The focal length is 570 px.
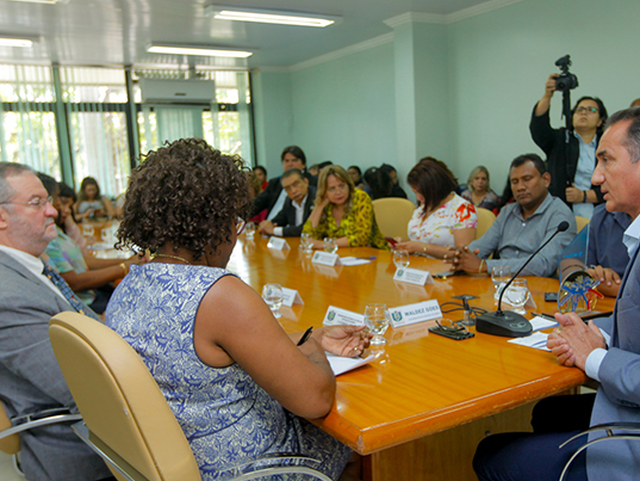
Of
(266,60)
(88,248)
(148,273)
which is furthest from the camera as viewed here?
(266,60)

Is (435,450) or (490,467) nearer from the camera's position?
(490,467)

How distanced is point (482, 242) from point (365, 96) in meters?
6.16

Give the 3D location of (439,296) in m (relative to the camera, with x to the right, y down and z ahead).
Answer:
(0.48, 0.22, 2.26)

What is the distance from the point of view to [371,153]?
8875 millimetres

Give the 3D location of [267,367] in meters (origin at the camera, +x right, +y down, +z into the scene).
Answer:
(-0.10, 0.25, 1.14)

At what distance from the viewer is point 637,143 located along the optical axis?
4.38ft

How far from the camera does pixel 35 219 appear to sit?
6.76 feet

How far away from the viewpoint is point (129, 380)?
3.46 feet

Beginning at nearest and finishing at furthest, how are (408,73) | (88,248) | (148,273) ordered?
(148,273) → (88,248) → (408,73)

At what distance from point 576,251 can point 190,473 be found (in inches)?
78.3

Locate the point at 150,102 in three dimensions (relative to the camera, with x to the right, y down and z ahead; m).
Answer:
(-2.97, -2.43, 10.28)

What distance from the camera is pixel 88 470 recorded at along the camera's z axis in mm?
1753

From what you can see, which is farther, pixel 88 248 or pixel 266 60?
pixel 266 60

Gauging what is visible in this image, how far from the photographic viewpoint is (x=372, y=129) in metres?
8.77

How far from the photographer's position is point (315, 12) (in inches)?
264

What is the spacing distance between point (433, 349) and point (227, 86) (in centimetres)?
1004

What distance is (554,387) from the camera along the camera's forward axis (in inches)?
52.5

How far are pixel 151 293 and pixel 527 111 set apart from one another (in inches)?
232

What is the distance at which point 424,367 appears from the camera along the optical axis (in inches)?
58.5

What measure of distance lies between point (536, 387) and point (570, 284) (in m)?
0.65

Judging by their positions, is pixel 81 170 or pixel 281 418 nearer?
pixel 281 418

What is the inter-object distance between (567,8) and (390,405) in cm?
578
